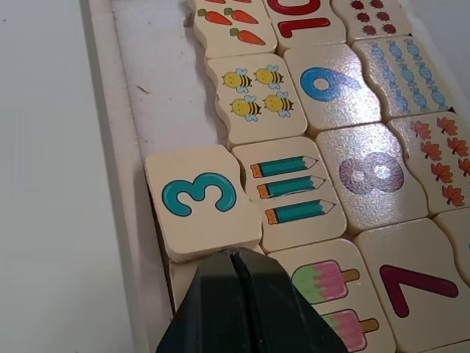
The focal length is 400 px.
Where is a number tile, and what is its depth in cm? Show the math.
Position in the image: (433, 311)
Edges: (398, 224), (445, 344)
Apparent span = √((445 - 398)² + (344 - 224)²) = 129 px
Real span ≈ 3.5 cm
Distance = focal length · real span / apparent span = 400 · 3.5 / 129 = 10.9 cm
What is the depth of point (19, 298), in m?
0.11
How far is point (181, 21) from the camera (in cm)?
15.1
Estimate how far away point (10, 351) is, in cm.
10.3
